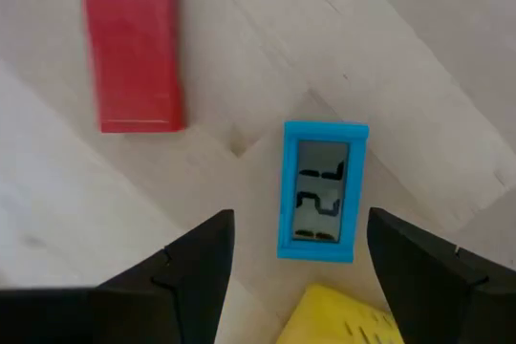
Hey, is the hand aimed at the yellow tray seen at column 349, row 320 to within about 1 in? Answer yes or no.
no
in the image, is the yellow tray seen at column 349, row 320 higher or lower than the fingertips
lower
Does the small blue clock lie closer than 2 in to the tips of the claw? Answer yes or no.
yes
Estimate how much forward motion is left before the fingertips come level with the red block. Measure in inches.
~1.4 in
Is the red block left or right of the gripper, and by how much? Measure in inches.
2.7 in to the left
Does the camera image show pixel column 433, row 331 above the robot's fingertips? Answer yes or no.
no
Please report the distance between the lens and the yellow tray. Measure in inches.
~5.0 in
